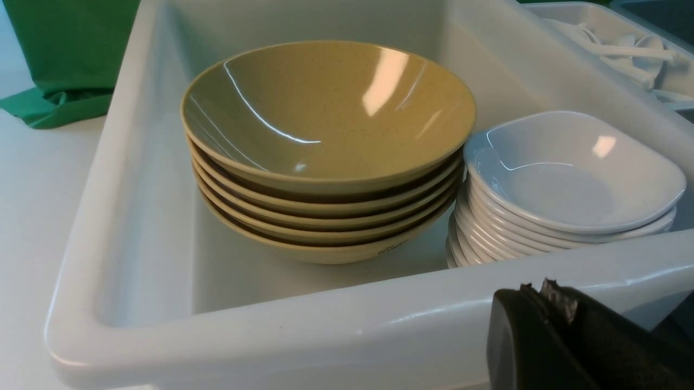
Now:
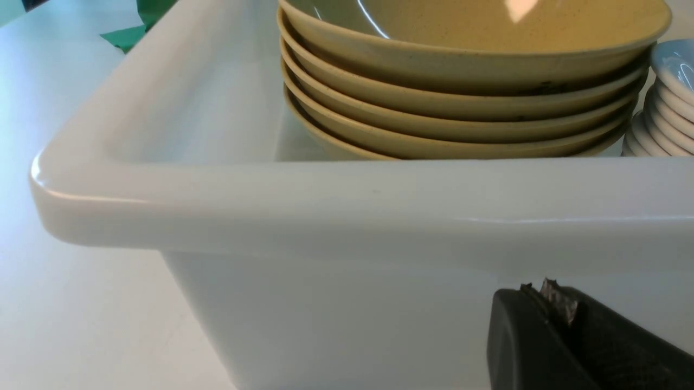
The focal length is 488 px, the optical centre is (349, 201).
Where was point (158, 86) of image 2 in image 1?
[111, 241]
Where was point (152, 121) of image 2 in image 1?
[114, 274]
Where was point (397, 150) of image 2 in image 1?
[297, 240]
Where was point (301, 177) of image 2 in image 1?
[234, 320]
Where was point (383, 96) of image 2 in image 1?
[280, 207]
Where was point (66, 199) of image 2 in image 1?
[81, 365]
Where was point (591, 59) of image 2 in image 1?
[418, 170]
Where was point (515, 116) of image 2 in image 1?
[375, 210]
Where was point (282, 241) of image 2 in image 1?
[229, 365]
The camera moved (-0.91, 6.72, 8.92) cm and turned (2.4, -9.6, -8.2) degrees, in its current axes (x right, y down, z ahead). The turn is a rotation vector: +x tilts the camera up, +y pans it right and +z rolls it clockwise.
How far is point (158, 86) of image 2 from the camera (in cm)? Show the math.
In image 1: (111, 241)
Lens distortion: small
With the camera's turn undone = (111, 241) rotated by (-2.4, 9.6, 8.2) degrees = (200, 232)
Disparity in y = 232 − 86 = 146 px
Pixels from centre = 232 − 201 = 31 px
Depth = (focal length × move down − pixels from centre × move ahead) ÷ disparity = (488 × 6.72 − 31 × 8.92) ÷ 146 = (3279.36 − 276.52) ÷ 146 = 3002.84 ÷ 146 = 20.6 cm
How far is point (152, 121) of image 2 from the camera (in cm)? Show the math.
In image 1: (114, 274)
Lens distortion: small
With the camera's turn undone = (114, 274) rotated by (-2.4, 9.6, 8.2) degrees = (198, 263)
Disparity in y = 263 − 121 = 142 px
Pixels from centre = 263 − 201 = 62 px
Depth = (focal length × move down − pixels from centre × move ahead) ÷ disparity = (488 × 6.72 − 62 × 8.92) ÷ 142 = (3279.36 − 553.04) ÷ 142 = 2726.32 ÷ 142 = 19.2 cm
